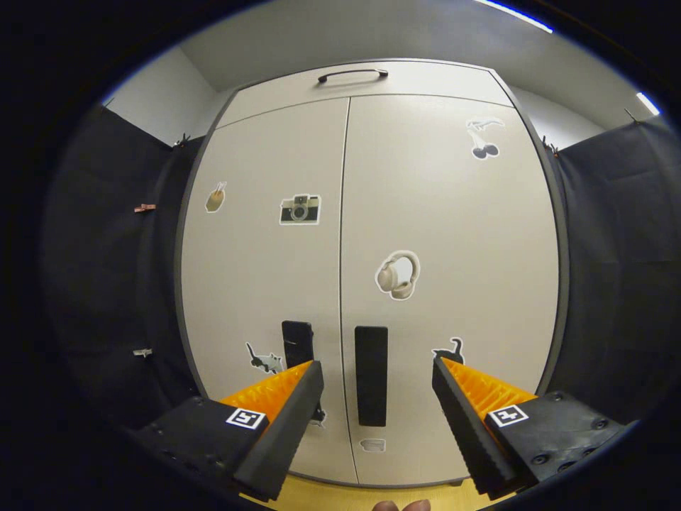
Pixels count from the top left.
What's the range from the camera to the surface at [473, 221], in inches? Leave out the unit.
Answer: 9.6
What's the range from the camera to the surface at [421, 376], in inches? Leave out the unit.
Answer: 9.3
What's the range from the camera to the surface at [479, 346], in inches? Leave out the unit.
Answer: 8.9
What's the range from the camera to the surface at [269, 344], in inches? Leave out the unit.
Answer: 11.8
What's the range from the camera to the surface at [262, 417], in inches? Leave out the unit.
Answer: 2.6
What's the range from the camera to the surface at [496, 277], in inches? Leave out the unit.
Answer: 9.1
